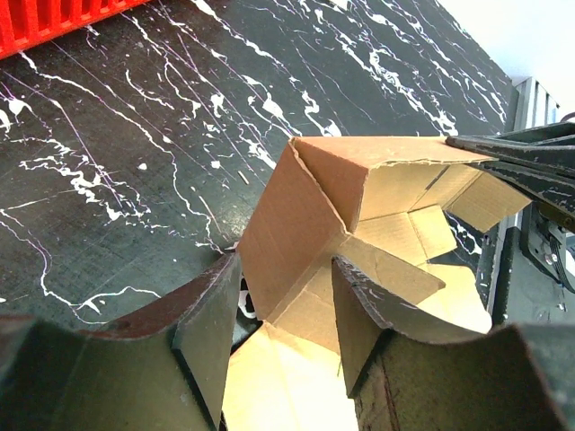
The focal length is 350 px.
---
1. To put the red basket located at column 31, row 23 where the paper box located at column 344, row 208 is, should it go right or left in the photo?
right
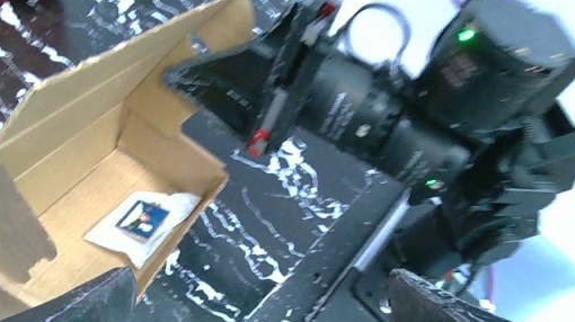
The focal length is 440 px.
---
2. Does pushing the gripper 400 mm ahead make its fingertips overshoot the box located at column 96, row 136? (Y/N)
Y
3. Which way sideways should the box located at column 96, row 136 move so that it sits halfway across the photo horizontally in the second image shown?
right
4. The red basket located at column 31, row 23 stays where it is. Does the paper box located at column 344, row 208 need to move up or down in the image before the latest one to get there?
up
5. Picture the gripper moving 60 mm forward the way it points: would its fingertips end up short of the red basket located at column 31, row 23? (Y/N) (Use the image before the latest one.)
Y
